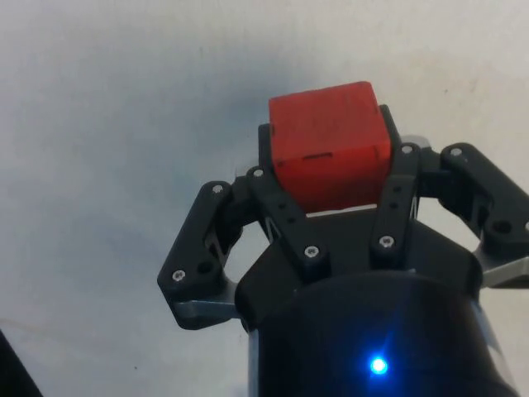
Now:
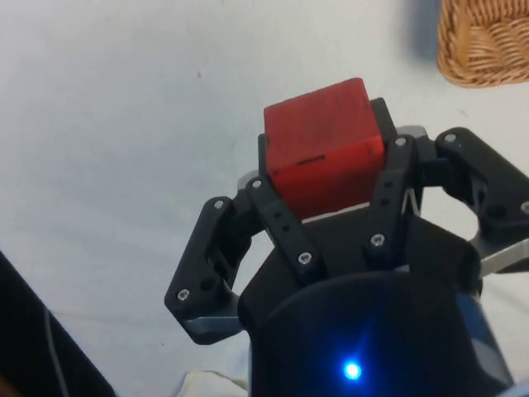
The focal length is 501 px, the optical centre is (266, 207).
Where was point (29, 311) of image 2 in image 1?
out of view
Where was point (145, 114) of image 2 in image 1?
[203, 16]
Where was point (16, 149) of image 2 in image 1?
out of view
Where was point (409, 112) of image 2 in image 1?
out of view
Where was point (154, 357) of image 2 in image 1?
[121, 383]
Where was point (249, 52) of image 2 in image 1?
out of view
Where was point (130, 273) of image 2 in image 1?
[115, 266]
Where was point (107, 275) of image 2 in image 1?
[82, 264]
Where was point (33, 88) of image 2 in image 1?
out of view
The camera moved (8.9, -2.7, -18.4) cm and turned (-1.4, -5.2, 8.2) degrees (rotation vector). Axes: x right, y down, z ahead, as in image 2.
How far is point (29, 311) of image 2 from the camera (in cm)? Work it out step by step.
Same point in image 1: out of view, so can't triangulate
Depth by eye ≈ 69.3 cm
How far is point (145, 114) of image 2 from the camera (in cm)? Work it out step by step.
Same point in image 1: (203, 16)
Lens distortion: small
Corrected for the turn = (203, 16) rotated by (1.4, 5.2, -8.2) degrees = (221, 12)
Disparity in y = 12 - 114 = -102 px
Pixels from centre = 12 - 207 = -195 px
Depth = (focal length × move down - pixels from centre × move ahead) / disparity = (501 × (-2.7) - (-195) × (-18.4)) / (-102) = (-1352.7 - 3588) / (-102) = -4940.7 / (-102) = 48.4 cm
